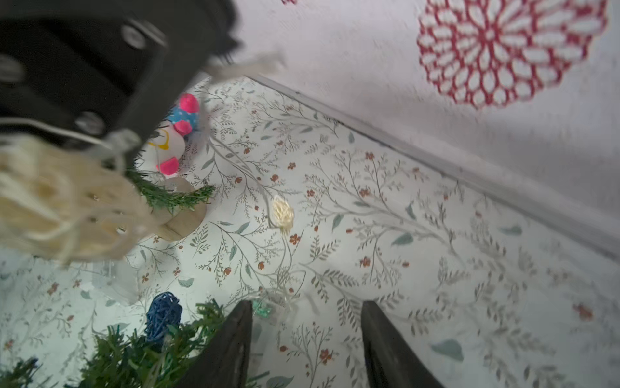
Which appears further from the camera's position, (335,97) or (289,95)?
(289,95)

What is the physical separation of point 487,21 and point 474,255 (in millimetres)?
257

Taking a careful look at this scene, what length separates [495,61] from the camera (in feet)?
0.861

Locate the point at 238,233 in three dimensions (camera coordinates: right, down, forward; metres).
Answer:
(-0.119, 0.062, 0.363)

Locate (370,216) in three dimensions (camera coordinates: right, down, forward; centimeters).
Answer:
(9.3, 3.2, 33.7)

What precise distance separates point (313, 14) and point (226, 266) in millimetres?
443

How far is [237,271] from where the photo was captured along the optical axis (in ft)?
1.078

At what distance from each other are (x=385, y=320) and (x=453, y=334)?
0.232 metres

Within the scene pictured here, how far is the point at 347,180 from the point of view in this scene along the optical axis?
381 millimetres

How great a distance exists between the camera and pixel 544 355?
0.730 ft

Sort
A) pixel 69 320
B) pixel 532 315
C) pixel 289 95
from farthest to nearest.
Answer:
1. pixel 289 95
2. pixel 69 320
3. pixel 532 315

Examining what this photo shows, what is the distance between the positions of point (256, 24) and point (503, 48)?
1.689ft

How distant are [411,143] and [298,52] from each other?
0.316 meters

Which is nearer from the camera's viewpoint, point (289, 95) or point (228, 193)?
point (228, 193)

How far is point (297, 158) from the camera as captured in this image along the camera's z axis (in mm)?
431

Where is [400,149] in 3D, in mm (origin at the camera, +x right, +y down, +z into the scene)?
(165, -75, 400)

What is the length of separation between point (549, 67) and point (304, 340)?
1.291ft

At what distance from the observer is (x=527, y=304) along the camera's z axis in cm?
24.6

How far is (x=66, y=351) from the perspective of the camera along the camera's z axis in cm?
30.9

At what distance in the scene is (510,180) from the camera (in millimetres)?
332

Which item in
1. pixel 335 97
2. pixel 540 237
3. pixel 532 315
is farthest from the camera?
pixel 335 97

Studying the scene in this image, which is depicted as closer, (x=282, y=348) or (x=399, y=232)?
(x=282, y=348)

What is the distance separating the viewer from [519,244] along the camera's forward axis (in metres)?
0.279
